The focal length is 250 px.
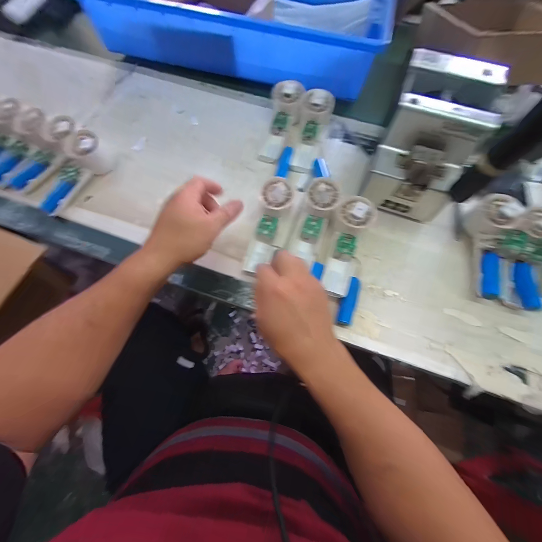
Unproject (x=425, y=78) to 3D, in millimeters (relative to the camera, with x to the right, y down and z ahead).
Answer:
(220, -274, 353)

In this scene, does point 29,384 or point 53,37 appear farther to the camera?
point 53,37

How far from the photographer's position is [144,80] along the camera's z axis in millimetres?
524

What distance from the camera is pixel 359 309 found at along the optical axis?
14.84 inches

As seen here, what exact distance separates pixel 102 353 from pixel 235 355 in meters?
0.800

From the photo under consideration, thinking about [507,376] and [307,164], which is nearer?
[507,376]

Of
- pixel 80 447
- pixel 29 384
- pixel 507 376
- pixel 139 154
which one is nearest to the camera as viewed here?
pixel 29 384

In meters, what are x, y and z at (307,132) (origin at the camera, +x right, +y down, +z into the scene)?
(0.070, -0.262, 0.467)

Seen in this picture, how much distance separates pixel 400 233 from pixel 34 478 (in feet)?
4.423

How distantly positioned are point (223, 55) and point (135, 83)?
194 mm

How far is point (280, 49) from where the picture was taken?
49.8 centimetres

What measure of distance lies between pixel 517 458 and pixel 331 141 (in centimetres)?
113.3

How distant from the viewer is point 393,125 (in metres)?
0.353

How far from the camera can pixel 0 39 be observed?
0.589 metres

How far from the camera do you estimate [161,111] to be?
0.495 metres

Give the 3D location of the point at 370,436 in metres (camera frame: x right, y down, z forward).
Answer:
(0.098, 0.164, 0.244)

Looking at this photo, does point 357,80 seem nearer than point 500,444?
Yes

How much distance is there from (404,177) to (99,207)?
0.513 metres

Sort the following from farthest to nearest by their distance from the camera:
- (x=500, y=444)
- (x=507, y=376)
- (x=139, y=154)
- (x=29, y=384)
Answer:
(x=500, y=444) → (x=139, y=154) → (x=507, y=376) → (x=29, y=384)

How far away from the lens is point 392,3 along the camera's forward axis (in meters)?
0.485

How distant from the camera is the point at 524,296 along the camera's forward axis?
1.167 ft

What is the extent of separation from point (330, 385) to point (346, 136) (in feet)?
1.523

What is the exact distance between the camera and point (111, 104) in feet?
1.557
